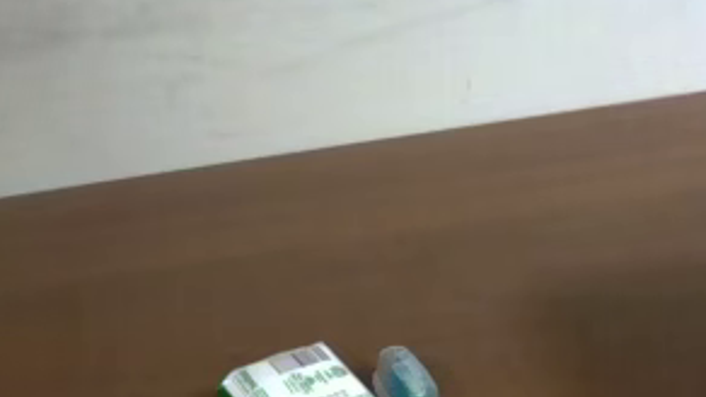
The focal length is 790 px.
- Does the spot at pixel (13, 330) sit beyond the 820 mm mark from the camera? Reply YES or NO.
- NO.
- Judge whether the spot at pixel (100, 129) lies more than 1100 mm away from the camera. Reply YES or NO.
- NO.
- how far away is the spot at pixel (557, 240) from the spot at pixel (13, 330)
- ~323 mm
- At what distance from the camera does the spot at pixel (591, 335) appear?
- 396 mm or so.
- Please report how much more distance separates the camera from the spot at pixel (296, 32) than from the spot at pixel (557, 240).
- Just about 110 mm.
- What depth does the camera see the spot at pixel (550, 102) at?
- Its depth is about 639 mm.
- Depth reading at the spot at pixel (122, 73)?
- Estimated at 582 mm.
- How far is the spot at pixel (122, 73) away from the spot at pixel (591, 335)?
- Approximately 378 mm.
